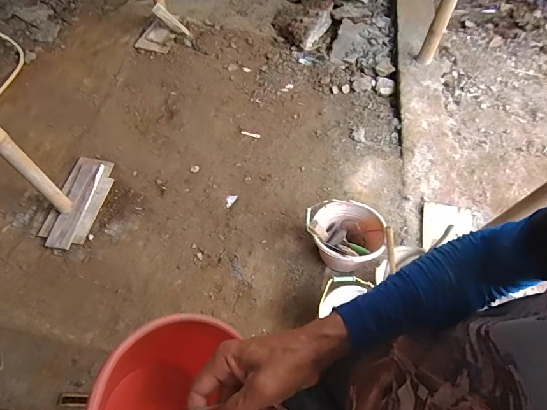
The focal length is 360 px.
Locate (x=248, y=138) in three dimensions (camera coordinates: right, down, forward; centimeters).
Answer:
(-12.9, -34.0, 182.5)

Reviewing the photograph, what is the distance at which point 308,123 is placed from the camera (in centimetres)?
189.5

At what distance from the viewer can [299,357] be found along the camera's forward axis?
0.330m

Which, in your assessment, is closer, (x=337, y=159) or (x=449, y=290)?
(x=449, y=290)

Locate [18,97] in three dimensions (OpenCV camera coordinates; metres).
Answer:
(-1.344, -0.566, 1.883)

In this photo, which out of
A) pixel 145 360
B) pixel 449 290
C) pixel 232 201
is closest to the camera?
pixel 449 290

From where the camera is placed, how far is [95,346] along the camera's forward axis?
51.27 inches

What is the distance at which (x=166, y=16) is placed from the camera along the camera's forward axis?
2.173 meters

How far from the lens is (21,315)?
1.356 meters

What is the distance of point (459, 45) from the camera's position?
217.1 centimetres

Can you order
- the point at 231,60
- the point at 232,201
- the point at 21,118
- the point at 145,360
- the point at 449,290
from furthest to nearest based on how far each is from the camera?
the point at 231,60 > the point at 21,118 > the point at 232,201 > the point at 145,360 > the point at 449,290

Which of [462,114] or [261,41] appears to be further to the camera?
[261,41]

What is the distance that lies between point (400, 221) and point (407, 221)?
0.101 feet

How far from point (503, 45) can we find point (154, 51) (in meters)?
2.166

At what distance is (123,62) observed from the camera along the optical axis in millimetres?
2118

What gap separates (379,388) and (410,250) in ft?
3.105

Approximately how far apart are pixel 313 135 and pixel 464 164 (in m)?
0.739

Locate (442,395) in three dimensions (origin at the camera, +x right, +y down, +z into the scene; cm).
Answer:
(16.6, 18.6, 35.0)

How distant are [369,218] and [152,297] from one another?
2.980 feet

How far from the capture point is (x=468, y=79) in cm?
202.2

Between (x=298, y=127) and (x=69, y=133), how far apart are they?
3.818 feet

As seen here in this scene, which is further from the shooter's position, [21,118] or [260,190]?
[21,118]

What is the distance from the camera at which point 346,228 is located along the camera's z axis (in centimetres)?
147.0
